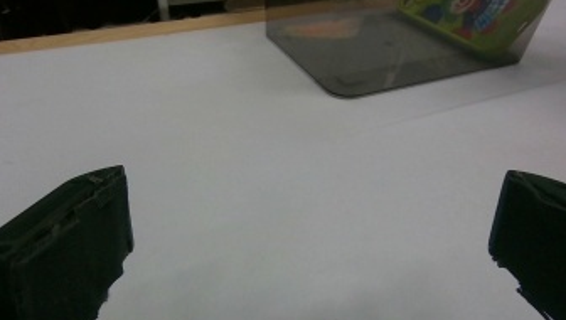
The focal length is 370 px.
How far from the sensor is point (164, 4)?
1.582 m

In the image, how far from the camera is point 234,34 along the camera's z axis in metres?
0.406

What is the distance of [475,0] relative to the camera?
294 mm

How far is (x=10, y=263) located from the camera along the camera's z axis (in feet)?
0.173

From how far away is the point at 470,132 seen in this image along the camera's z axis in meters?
0.274

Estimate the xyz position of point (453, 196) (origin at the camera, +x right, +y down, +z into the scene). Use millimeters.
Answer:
(103, 22, 221)

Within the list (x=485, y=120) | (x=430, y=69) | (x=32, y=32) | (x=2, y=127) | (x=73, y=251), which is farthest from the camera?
(x=32, y=32)

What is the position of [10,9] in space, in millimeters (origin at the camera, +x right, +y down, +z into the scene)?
(-1034, -573, 1373)

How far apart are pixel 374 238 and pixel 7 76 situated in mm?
334

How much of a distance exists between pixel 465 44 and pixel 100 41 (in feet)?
1.275

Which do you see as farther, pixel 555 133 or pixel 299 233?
pixel 555 133

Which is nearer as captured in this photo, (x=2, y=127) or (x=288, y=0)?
(x=2, y=127)

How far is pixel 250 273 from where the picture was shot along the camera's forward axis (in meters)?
0.175

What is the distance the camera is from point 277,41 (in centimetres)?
37.8

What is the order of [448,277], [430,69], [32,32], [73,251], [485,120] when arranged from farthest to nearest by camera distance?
[32,32]
[430,69]
[485,120]
[448,277]
[73,251]

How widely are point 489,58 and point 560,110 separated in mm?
77

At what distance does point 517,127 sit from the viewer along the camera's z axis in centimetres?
28.2

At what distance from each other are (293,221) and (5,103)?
0.250 m

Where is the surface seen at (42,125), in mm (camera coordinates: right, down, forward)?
(-175, -25, 262)

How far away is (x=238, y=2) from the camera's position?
1.549 feet

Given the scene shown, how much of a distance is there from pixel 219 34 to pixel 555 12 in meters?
0.450

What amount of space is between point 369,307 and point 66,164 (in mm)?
200
